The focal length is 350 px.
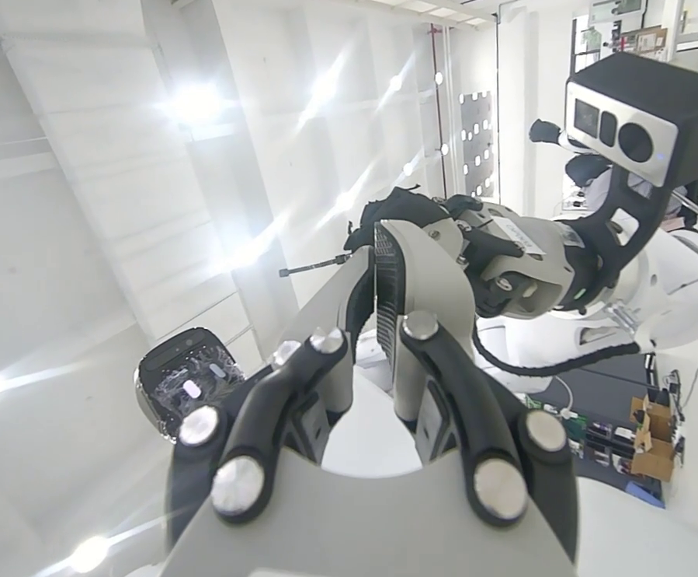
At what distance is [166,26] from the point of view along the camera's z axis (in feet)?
13.706

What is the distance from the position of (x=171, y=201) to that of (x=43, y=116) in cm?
144.9

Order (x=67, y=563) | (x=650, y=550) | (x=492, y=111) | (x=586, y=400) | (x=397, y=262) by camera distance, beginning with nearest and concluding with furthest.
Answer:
(x=397, y=262), (x=650, y=550), (x=586, y=400), (x=67, y=563), (x=492, y=111)

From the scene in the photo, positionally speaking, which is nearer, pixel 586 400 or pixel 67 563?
pixel 586 400

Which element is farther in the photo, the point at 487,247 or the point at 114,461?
the point at 114,461

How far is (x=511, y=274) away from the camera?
0.653 feet

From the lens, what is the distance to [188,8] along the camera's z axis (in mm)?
4332

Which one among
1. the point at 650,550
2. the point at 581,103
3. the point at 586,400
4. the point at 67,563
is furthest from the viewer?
the point at 67,563

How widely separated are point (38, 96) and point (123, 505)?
493.8 cm

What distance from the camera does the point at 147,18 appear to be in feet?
13.275

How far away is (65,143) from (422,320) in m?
5.176

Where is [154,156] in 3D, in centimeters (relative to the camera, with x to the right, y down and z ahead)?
(-245.7, -170.7, 439.8)

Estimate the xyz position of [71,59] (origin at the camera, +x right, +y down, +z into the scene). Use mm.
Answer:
(-3016, -2513, 3696)

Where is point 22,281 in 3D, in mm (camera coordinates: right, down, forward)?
(-3514, -130, 4060)

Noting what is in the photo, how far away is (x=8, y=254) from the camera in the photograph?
393.6 cm

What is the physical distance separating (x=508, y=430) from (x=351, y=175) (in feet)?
20.477

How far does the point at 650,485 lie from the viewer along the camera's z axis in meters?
3.873

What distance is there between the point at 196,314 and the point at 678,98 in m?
5.616

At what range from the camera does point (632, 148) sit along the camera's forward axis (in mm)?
145

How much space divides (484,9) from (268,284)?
686.4 cm

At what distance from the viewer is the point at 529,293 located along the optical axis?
0.207m

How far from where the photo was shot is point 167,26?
4188mm
